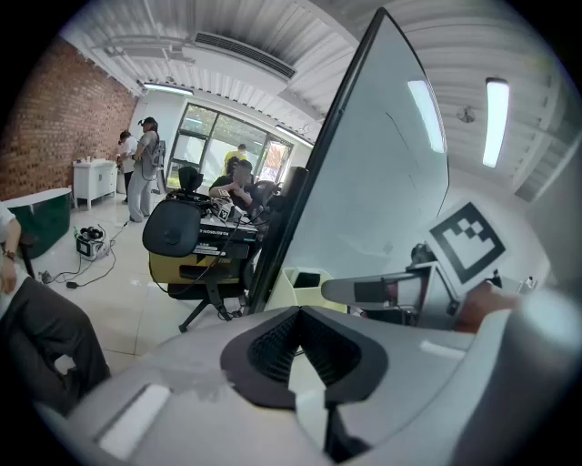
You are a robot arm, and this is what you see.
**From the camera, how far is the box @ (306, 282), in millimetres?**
roughly 283 mm

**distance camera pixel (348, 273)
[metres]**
roughly 0.374 m

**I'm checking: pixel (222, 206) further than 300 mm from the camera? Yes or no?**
yes

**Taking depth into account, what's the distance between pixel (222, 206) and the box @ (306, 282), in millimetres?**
roughly 604 mm

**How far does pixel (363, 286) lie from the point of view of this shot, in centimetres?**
roughly 12.2 cm

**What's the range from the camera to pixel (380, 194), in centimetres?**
roughly 27.8 cm

